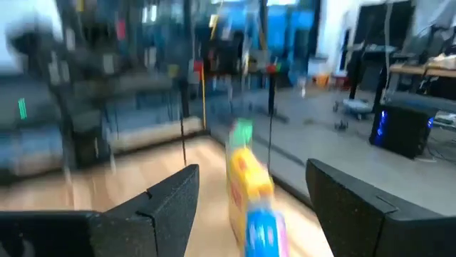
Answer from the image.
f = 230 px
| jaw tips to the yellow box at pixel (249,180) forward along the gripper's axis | 14.9 cm |
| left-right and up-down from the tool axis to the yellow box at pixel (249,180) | right by 1.1 cm, then down by 10.5 cm |
